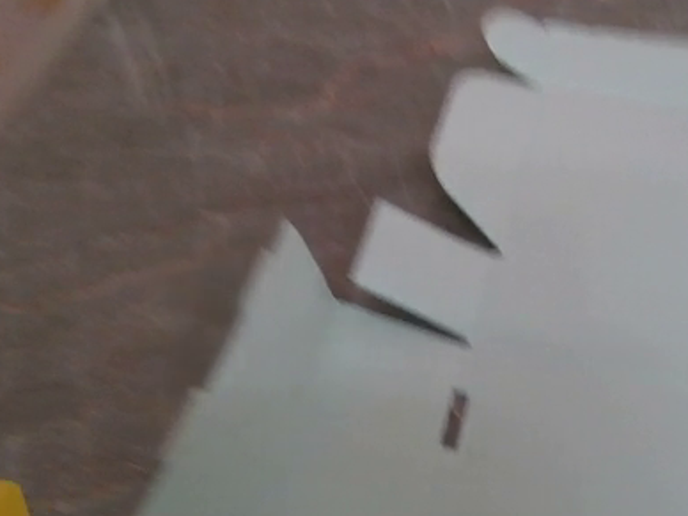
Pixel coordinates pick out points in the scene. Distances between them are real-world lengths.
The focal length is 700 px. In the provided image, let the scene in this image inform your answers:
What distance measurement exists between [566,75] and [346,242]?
138mm

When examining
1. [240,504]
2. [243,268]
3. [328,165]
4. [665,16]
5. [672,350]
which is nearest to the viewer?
[240,504]

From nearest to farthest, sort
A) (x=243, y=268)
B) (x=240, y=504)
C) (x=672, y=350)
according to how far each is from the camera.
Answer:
(x=240, y=504) < (x=672, y=350) < (x=243, y=268)

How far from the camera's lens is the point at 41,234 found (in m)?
0.281

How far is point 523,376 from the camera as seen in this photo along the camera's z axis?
22.4 cm

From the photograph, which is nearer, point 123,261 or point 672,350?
point 672,350

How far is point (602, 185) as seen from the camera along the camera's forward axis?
27.3 cm

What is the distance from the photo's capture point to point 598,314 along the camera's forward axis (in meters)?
0.236

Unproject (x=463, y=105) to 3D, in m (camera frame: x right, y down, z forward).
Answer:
(0.053, -0.068, 0.309)

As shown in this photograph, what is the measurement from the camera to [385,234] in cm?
25.0

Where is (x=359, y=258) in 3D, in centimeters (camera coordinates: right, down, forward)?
(0.6, 0.0, 26.0)

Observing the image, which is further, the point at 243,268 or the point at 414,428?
the point at 243,268

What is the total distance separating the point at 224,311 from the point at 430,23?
19.1 cm

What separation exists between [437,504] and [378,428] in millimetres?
29

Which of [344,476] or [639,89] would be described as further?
[639,89]

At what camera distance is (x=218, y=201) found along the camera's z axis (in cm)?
28.4

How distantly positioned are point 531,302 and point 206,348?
113 mm

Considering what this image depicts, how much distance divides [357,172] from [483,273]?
0.071 meters

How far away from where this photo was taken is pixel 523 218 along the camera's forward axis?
0.871 feet

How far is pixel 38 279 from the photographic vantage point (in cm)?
26.7

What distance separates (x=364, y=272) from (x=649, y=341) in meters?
0.098

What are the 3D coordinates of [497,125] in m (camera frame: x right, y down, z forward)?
(0.066, -0.057, 0.299)

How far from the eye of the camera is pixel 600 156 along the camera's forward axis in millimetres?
283
